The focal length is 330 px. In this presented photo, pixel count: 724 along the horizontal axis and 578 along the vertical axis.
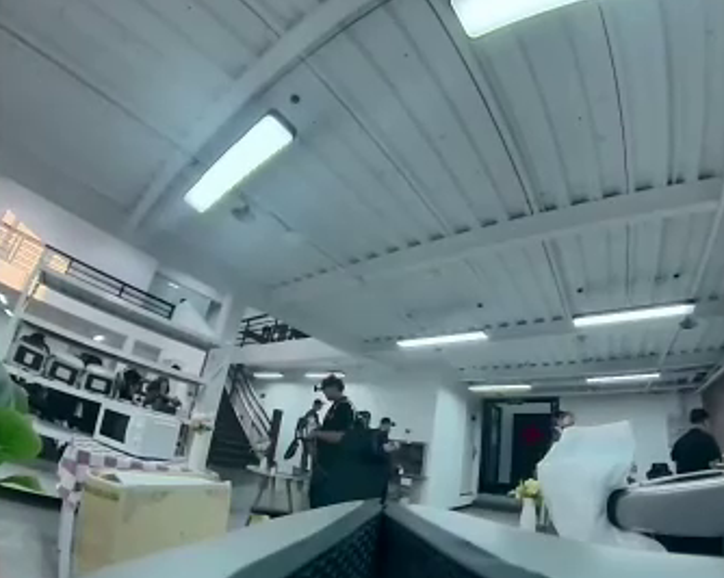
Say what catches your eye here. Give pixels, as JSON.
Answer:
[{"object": "packet", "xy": [595, 477]}]

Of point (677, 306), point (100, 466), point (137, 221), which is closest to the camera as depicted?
point (100, 466)

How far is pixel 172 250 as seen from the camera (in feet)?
11.44

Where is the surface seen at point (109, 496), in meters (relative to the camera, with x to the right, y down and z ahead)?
(-0.187, 0.144, 0.178)

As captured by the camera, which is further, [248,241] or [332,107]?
[248,241]

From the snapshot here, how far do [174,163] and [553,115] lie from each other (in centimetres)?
254.7

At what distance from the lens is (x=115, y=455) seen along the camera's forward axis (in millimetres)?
1365

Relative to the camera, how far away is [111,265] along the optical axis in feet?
20.93

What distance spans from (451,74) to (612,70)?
0.86m

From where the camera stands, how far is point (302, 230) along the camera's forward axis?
10.236 feet

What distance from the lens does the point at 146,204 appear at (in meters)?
2.71

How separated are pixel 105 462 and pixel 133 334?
7.19m

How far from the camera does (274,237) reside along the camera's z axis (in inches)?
129.03

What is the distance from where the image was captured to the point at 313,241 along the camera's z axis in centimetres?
323.7

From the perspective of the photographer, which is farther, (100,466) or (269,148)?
(269,148)

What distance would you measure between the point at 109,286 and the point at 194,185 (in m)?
6.29

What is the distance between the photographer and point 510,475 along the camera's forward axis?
4411mm

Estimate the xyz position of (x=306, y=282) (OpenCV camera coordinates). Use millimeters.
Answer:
(-656, -82, 3883)
